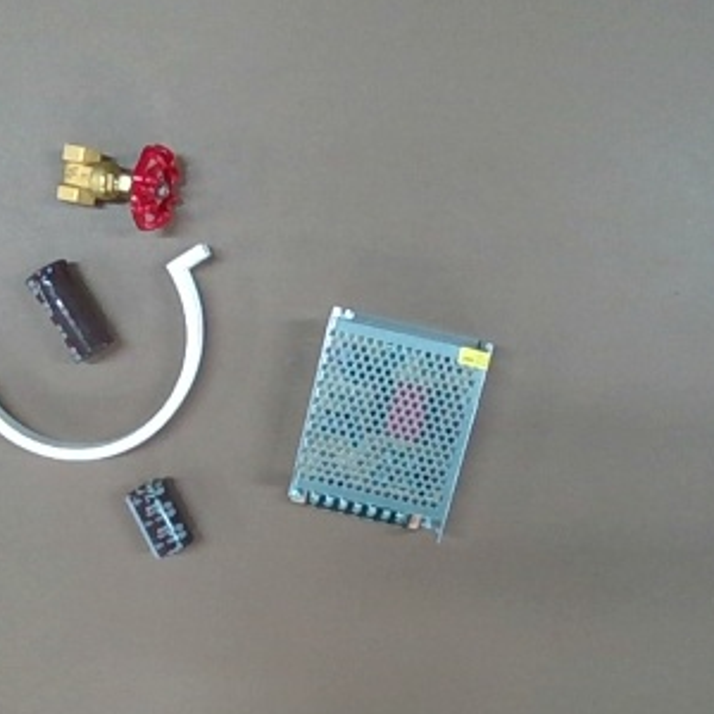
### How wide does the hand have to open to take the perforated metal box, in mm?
100

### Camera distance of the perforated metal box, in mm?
569

